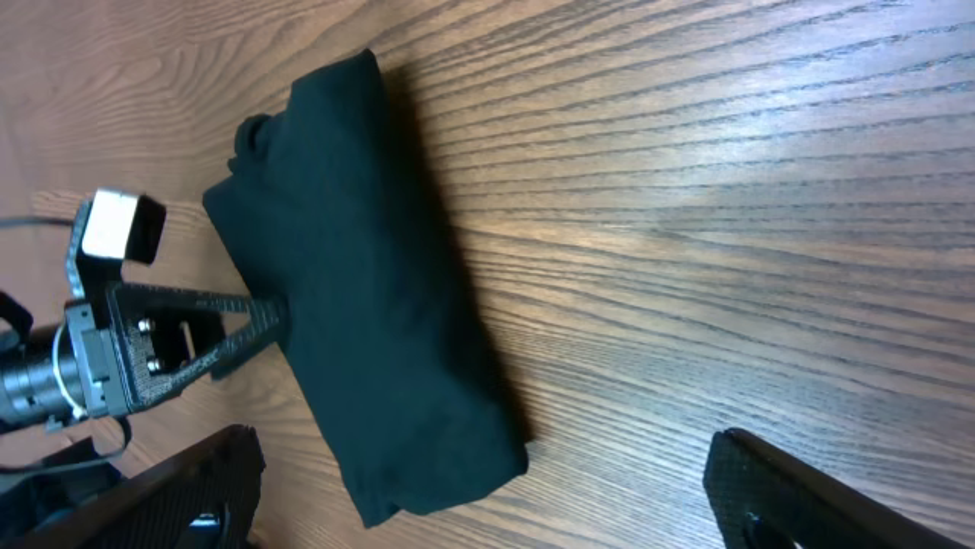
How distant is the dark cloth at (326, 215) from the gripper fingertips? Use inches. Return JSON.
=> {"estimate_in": 7.7}
